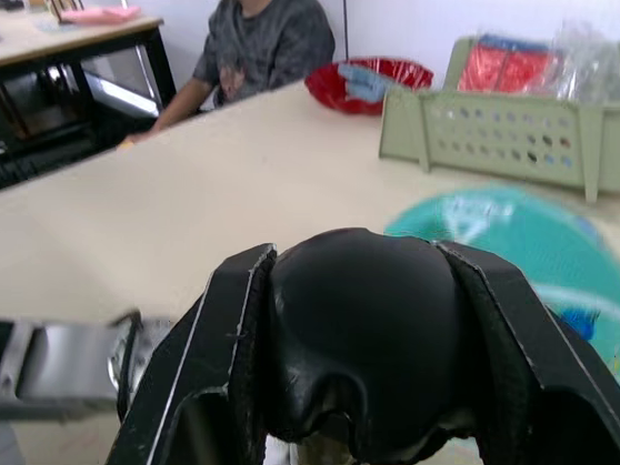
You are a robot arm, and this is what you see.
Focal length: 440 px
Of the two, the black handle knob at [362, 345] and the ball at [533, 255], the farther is the ball.
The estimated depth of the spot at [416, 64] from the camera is 32.1 inches.
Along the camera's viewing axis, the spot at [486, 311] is 2.7 inches out.
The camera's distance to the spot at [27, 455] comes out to 13.3 inches.
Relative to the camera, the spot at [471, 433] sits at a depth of 2.7 inches.
